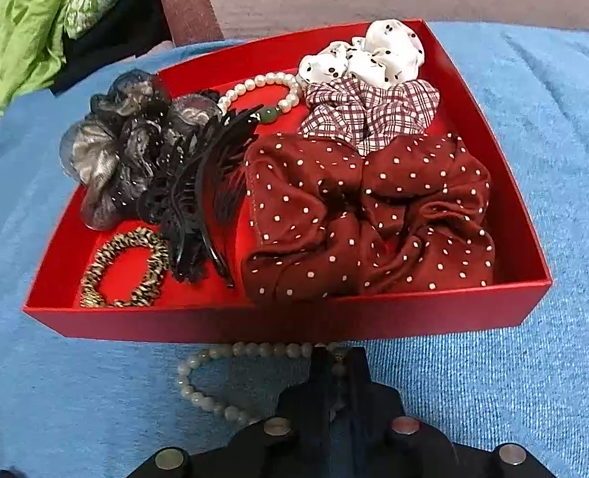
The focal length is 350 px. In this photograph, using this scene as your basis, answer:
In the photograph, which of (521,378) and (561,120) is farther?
(561,120)

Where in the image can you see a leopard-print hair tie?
[126,266]

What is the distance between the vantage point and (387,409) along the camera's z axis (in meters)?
0.08

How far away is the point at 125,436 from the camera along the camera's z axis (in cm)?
12.3

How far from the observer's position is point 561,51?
229 millimetres

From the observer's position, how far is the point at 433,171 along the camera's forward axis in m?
0.12

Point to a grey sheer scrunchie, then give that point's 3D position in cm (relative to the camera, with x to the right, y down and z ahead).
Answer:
[111, 148], at (-11.3, -5.7, 18.8)

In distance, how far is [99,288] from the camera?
17.7cm

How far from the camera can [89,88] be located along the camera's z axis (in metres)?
0.42

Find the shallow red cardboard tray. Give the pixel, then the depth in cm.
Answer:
(280, 321), 11.6 cm

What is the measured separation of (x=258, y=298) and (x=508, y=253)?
0.09 m

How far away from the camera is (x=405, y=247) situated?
11.3 cm

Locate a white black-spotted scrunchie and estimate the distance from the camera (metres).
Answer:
[371,55], 0.188 metres

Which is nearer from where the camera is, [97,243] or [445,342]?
[445,342]

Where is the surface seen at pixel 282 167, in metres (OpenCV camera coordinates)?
(-0.004, -0.025, 0.121)

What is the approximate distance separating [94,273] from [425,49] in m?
0.27

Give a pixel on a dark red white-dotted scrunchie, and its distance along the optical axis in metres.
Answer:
(371, 222), 0.121 metres

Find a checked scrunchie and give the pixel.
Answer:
(371,112)

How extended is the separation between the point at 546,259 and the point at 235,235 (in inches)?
5.75

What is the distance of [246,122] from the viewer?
0.18 m

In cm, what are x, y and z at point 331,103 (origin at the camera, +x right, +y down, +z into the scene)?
(1.8, -7.1, 17.1)

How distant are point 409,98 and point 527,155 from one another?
0.08 meters

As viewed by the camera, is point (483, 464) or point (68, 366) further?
point (68, 366)
